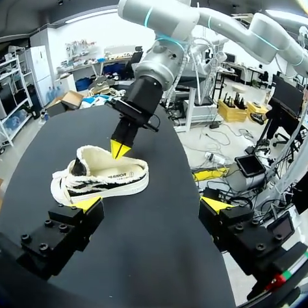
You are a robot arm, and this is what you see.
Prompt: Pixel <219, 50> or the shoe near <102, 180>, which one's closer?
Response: Closer: the shoe near <102, 180>

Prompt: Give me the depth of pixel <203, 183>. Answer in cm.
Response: The depth is 110.0cm.

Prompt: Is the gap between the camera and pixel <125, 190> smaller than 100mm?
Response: No

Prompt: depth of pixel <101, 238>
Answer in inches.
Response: Depth: 9.3in.

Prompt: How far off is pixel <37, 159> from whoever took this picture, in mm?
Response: Maybe 397mm.

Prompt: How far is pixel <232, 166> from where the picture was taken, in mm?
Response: 974mm from the camera.

